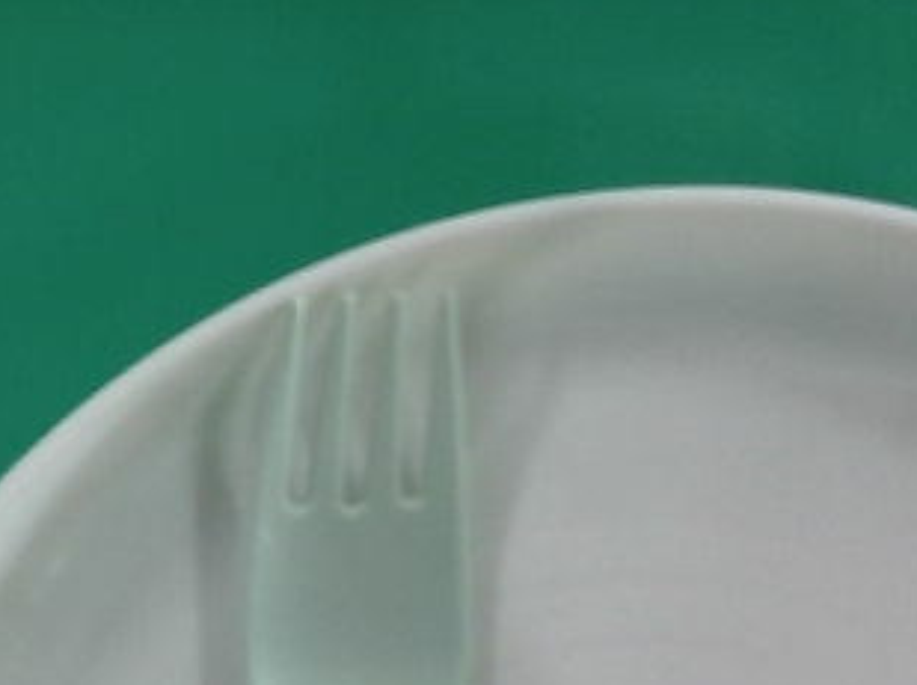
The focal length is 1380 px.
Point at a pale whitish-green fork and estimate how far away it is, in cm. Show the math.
Pixel: (360, 656)
Endpoints: (247, 652), (470, 652)
Size in the image = 470 - 247 = 223 px
Real size ~ 2.4 cm
Depth = focal length * real size / size in the image = 1380 * 2.4 / 223 = 14.9 cm
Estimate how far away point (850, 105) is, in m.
0.153
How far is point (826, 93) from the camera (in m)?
0.153
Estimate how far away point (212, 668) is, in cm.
15.0
